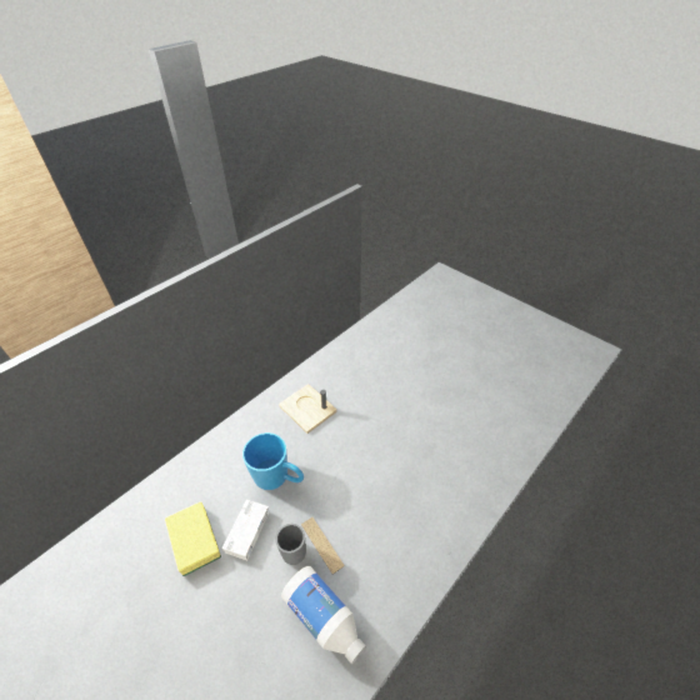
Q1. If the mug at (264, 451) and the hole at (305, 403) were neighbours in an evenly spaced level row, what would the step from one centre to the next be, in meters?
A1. 0.173

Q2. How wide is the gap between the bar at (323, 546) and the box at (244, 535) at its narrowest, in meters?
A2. 0.063

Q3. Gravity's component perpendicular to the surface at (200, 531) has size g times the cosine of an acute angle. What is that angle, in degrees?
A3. 0

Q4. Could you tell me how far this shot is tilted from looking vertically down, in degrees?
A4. 44

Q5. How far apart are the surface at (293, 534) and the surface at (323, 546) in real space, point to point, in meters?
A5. 0.057

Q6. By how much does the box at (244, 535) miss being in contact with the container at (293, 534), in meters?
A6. 0.047

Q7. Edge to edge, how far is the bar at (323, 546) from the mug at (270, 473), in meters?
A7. 0.063

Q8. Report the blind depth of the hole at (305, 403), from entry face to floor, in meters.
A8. 0.005

